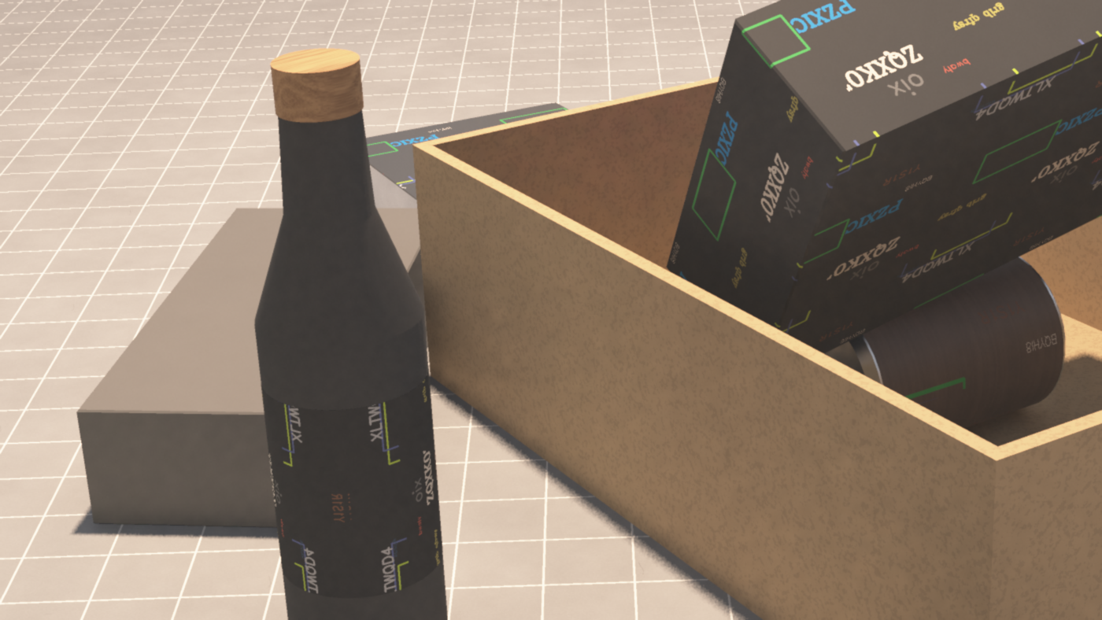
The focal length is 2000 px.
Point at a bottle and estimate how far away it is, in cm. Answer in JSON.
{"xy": [344, 370], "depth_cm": 68.6}
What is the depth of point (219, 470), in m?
0.846
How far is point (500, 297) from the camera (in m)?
0.901
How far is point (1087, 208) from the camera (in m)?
0.871
